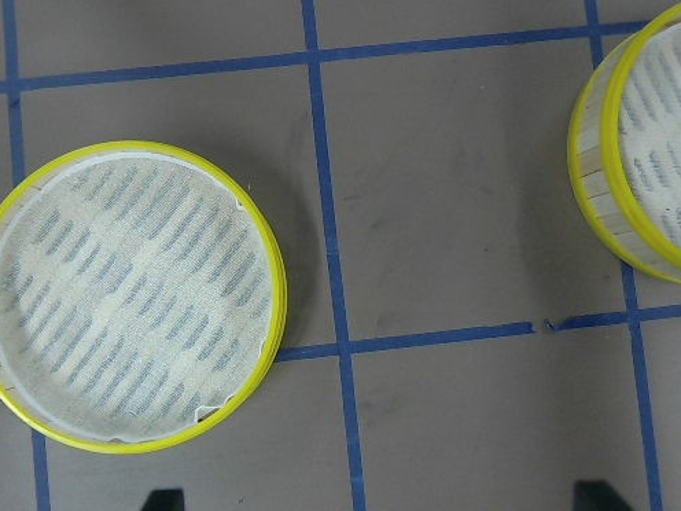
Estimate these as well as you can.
Report the depth value at point (239, 274).

476 millimetres

how far point (37, 184) from point (396, 416)

318 millimetres

how far away is point (74, 352) from the camera in this shot

465 millimetres

how far away is point (283, 36) from the camera in this shot

518 millimetres

Which is closest to the camera between point (429, 327) and point (37, 184)?

Point (37, 184)

What's the range from the camera to point (585, 349)?

514 millimetres

How far does the camera sit from point (396, 416)?

503 millimetres

